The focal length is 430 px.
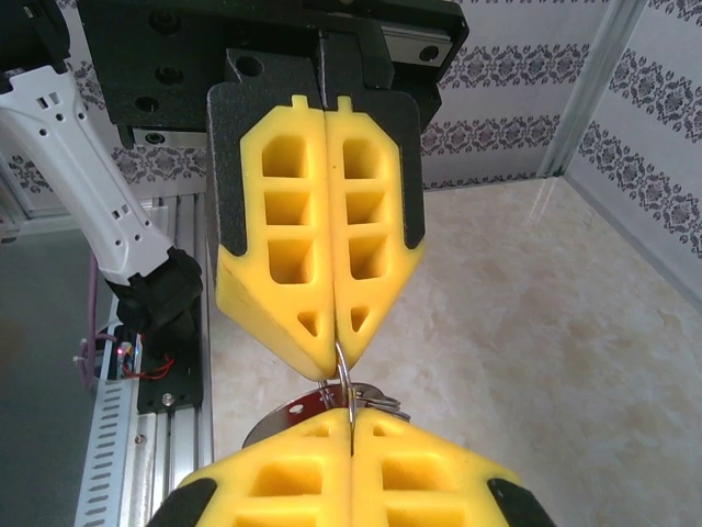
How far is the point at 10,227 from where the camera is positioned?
68.5 centimetres

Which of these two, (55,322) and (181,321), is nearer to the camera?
(181,321)

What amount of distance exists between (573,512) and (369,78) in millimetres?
499

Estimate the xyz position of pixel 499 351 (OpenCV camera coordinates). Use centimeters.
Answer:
(19.7, 11.1, 57.3)

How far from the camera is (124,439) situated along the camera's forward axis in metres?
0.47

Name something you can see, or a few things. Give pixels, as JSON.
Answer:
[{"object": "silvery flat plate", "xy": [287, 412]}, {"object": "keyring", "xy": [346, 374]}]

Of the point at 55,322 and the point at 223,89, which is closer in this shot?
the point at 223,89

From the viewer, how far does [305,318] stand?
10.1cm

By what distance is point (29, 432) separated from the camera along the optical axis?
0.47 metres

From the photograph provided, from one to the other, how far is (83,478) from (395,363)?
362 millimetres

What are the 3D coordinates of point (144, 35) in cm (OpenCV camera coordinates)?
(-4.8, -5.4, 9.9)

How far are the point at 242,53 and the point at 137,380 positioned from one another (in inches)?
20.04

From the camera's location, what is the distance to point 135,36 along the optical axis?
3.88 inches

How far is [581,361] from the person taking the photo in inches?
22.37

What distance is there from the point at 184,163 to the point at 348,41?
0.69 m

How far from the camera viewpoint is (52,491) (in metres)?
0.43

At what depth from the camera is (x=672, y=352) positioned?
58.5cm

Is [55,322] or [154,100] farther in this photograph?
[55,322]
